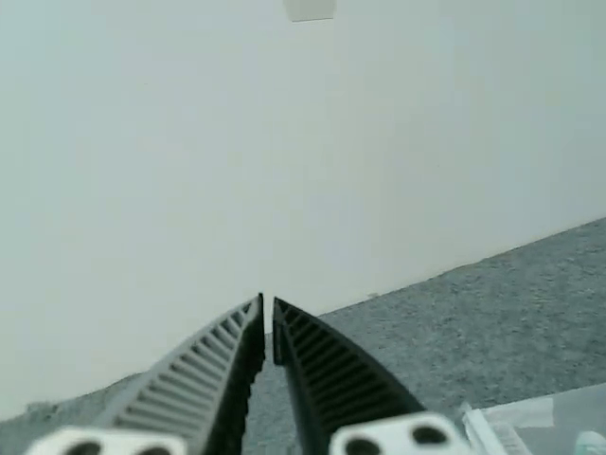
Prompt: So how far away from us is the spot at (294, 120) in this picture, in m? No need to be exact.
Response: That's 0.46m.

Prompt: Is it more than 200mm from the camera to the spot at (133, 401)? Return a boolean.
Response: false

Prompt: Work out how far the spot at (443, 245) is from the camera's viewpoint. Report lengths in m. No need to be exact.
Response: Around 0.54m.

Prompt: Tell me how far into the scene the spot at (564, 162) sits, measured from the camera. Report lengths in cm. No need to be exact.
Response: Somewhere near 54cm.

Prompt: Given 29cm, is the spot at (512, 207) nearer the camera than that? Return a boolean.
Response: false

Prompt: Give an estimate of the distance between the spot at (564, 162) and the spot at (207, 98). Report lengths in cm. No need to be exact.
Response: About 44cm.

